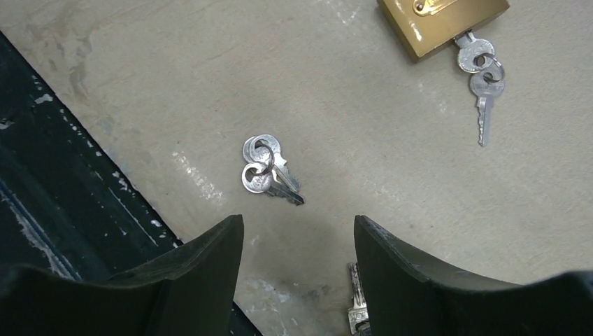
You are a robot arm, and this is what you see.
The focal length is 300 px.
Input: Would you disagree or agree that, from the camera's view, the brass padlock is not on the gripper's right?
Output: disagree
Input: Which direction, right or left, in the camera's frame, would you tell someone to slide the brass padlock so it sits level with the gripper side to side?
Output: left
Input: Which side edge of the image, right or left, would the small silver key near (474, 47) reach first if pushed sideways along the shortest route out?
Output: right
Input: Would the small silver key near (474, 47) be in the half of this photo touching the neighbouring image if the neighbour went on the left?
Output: no
